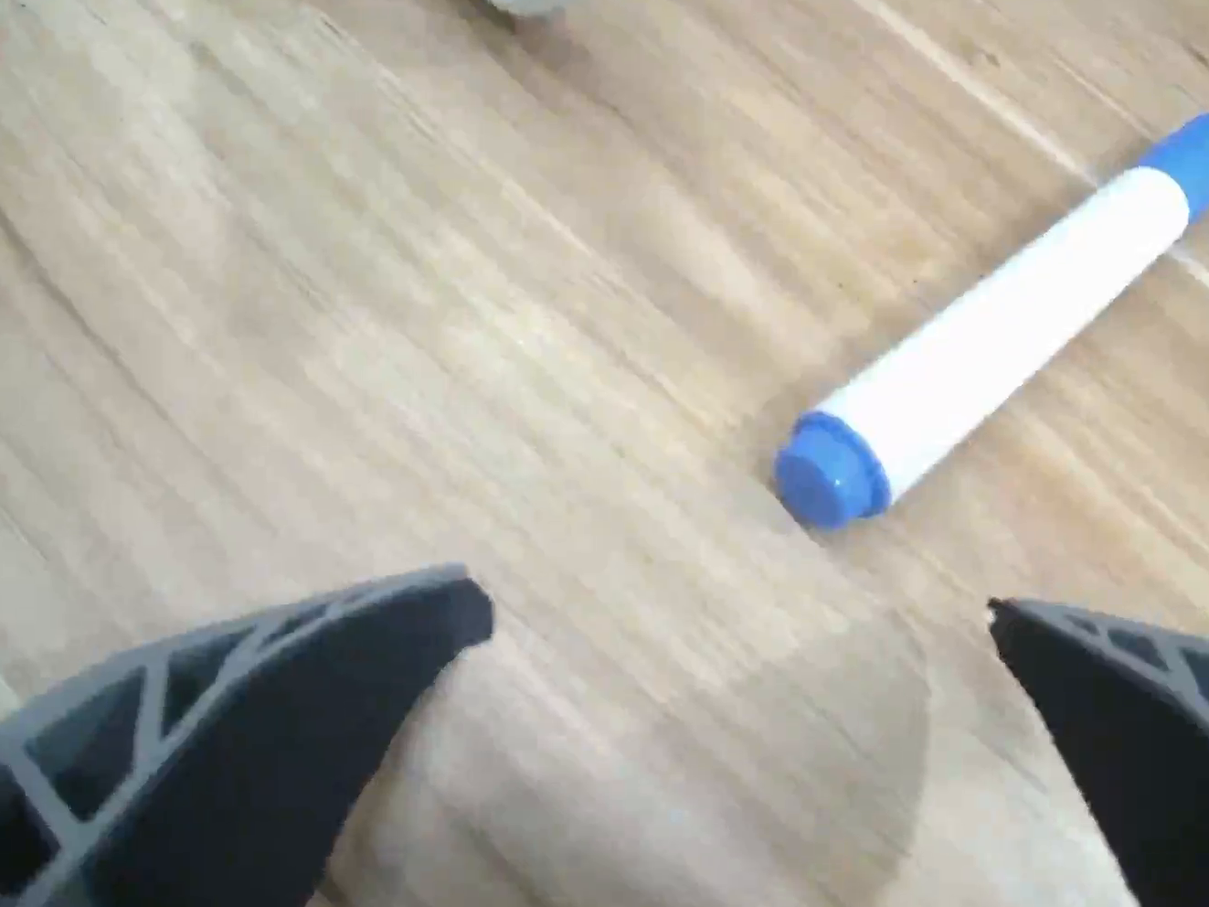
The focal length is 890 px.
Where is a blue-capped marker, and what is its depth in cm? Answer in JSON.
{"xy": [853, 457], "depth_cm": 12.3}
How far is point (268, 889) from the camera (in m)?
0.07
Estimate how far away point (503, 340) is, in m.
0.13
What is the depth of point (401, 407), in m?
0.13
